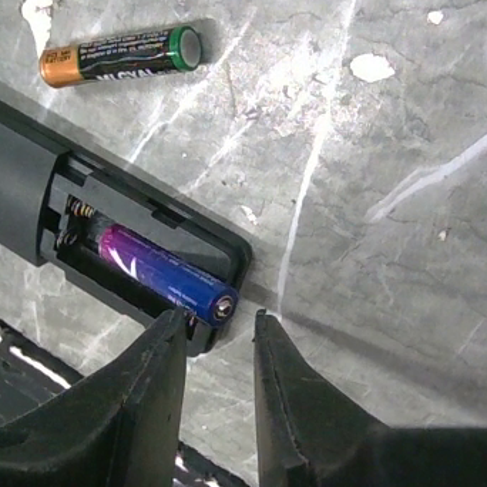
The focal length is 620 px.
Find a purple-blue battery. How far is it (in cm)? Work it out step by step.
Pixel: (178, 281)
Endpoints: (100, 235), (233, 313)
Size in the image = sqrt((233 - 100)^2 + (313 - 235)^2) = 154 px
True size: about 4.1 cm
Distance from the camera = focal length * true size / size in the image = 620 * 4.1 / 154 = 16.5 cm
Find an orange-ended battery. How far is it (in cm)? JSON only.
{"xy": [153, 53], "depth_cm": 13.5}
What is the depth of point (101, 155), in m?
0.167
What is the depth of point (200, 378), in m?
0.185
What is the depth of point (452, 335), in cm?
14.0
